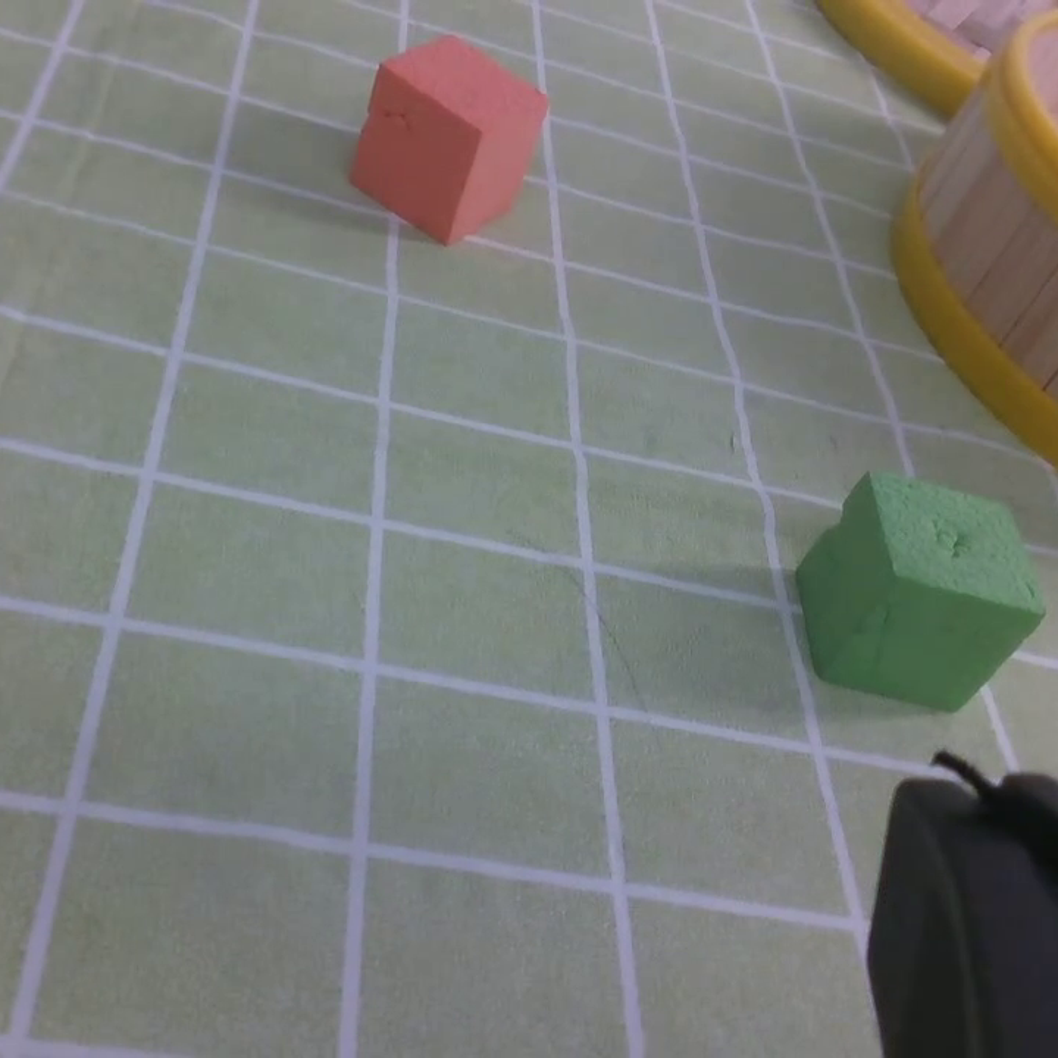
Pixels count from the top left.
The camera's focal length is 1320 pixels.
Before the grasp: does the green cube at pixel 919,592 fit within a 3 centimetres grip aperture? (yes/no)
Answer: No.
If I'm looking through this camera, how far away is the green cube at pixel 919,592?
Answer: ~26.8 centimetres.
